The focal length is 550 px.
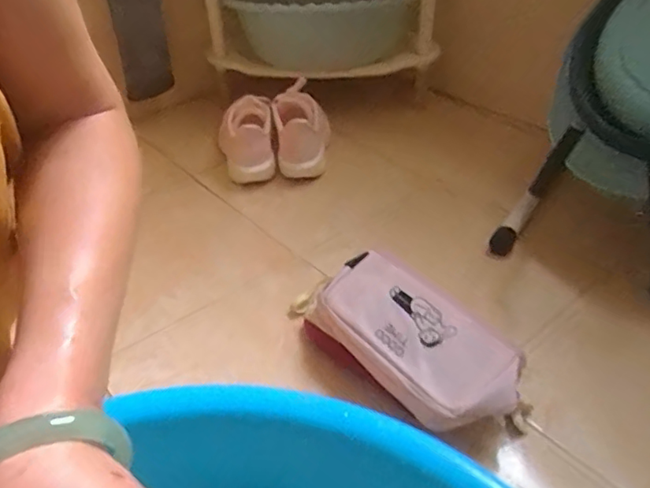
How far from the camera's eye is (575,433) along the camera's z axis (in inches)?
21.35

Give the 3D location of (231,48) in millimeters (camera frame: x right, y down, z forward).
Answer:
(-186, -387, 1069)

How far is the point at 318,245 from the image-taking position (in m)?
0.77

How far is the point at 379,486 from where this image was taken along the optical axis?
34.5 centimetres

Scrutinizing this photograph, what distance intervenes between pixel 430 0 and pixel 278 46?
11.31 inches

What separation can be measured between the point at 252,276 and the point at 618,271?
1.557ft

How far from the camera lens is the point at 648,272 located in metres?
0.68

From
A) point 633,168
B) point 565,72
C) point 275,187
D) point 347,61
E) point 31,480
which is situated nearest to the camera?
point 31,480

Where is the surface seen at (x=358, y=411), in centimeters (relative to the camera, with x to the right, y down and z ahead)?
(2.1, 10.7, 35.5)

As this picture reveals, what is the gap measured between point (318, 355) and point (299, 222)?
26.1 centimetres

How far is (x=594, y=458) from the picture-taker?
50.6 cm

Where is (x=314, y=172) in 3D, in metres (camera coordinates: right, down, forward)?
(-0.018, -0.121, 0.921)

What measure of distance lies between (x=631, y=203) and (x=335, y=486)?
498mm

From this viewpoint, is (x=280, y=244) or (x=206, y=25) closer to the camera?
(x=280, y=244)

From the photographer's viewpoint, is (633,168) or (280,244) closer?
(633,168)

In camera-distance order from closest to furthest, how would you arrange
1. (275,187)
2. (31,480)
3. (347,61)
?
(31,480)
(275,187)
(347,61)

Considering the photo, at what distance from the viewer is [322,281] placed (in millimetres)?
714

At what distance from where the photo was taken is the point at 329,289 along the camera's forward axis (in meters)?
0.61

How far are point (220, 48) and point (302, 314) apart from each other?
2.162ft

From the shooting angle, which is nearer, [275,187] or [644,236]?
[644,236]

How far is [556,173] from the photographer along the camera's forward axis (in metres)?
0.73

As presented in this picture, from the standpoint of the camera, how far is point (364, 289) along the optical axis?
601 mm

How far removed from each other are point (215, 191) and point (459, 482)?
67.9cm
